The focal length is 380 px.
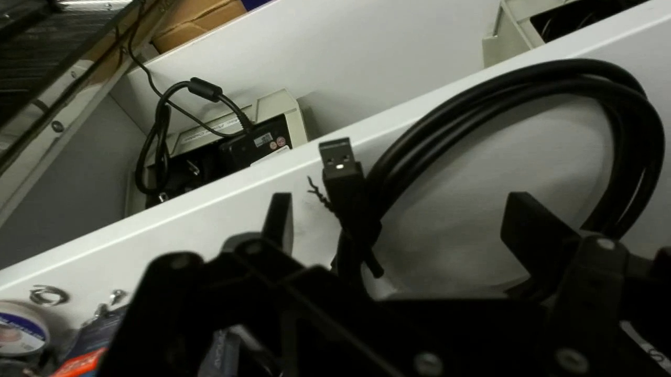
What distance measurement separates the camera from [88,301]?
235mm

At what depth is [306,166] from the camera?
0.19m

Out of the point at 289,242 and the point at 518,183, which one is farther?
the point at 518,183

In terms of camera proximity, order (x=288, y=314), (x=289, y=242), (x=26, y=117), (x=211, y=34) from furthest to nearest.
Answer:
(x=211, y=34)
(x=26, y=117)
(x=289, y=242)
(x=288, y=314)

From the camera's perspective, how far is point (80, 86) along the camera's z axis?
0.40m

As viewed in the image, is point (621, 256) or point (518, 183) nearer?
point (621, 256)

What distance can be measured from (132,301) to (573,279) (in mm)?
104

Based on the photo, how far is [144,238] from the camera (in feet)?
0.68

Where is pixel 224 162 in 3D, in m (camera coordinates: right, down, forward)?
(-0.135, -0.033, 0.463)

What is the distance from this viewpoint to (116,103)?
1.619ft

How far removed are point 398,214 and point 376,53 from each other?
0.34m

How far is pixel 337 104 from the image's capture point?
54.0 centimetres

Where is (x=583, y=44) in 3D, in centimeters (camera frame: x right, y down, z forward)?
(11.2, -6.6, 17.4)

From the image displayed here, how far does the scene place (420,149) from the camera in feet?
0.57

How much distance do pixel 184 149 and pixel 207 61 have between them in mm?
119

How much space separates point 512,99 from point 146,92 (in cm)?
47.1

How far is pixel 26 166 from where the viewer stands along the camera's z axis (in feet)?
1.02

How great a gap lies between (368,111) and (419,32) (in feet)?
0.40

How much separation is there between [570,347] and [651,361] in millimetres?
25

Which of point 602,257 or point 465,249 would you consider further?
point 465,249

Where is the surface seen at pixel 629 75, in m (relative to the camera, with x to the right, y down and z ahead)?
(0.132, -0.052, 0.174)

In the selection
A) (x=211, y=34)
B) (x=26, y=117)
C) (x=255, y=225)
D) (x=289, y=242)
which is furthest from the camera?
(x=211, y=34)

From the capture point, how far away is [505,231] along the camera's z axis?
0.16 meters
